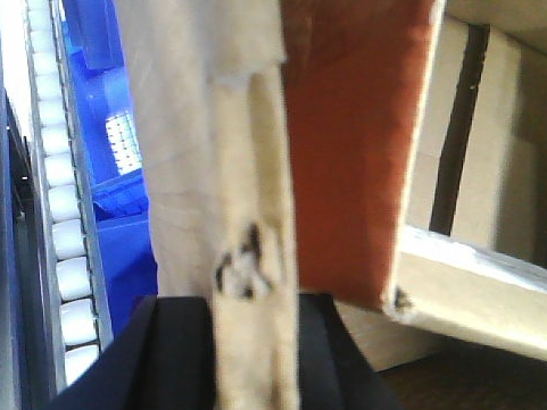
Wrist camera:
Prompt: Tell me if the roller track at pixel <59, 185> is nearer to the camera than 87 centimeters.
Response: Yes

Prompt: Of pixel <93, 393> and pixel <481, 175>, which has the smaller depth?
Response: Pixel <93, 393>

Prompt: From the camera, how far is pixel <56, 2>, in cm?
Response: 57.8 centimeters

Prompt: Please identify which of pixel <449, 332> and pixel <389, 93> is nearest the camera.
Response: Pixel <389, 93>

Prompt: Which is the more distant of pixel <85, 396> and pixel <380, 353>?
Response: Pixel <380, 353>

